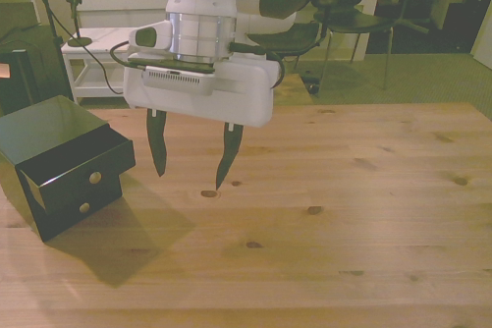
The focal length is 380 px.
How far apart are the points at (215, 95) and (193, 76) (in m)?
0.037
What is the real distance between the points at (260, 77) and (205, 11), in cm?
9.7
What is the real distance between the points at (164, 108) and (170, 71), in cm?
5.0
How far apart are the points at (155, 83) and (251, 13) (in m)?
0.163
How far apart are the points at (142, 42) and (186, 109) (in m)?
0.099
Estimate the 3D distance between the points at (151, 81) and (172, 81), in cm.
2.9
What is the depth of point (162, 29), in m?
0.451
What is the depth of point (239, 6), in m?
0.505
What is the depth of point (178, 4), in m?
0.432
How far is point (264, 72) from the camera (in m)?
0.439
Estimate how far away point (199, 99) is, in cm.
47.7
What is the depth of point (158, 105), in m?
0.502
